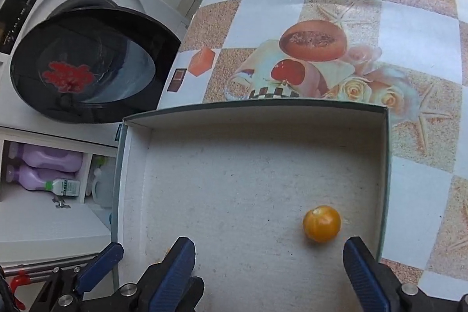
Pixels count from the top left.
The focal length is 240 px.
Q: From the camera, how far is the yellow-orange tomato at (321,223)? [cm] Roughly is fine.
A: Maybe 13 centimetres.
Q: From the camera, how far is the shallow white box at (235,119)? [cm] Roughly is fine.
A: Maybe 16 centimetres.
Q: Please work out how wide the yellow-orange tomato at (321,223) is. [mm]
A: It measures about 23 millimetres.
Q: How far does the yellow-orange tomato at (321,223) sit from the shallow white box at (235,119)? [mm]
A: Straight line: 91 millimetres.
